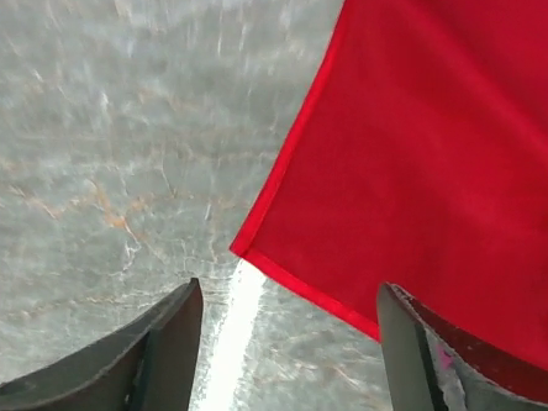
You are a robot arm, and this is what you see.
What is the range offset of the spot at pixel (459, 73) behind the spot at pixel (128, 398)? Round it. approximately 17 centimeters
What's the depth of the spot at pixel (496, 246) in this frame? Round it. approximately 25 centimeters
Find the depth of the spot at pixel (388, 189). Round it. approximately 27 centimeters
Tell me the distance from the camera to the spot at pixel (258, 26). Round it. approximately 30 centimeters
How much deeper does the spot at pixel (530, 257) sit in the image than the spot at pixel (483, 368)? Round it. approximately 16 centimeters
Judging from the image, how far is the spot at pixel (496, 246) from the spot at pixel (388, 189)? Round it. approximately 6 centimeters
